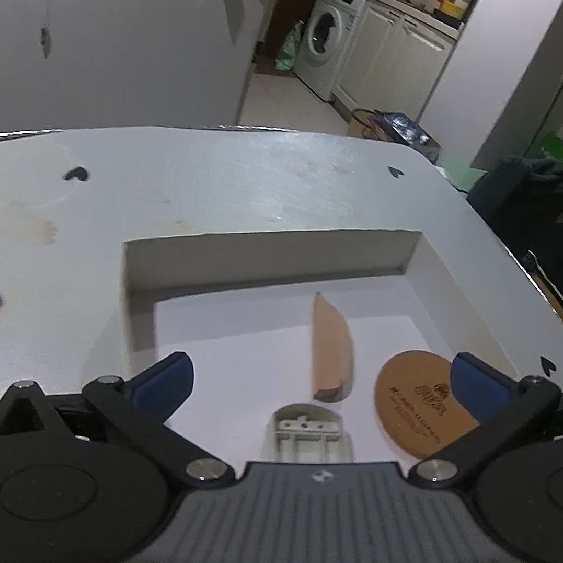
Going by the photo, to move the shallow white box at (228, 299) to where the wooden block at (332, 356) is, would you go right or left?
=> Right.
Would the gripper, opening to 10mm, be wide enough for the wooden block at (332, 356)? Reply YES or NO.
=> NO.
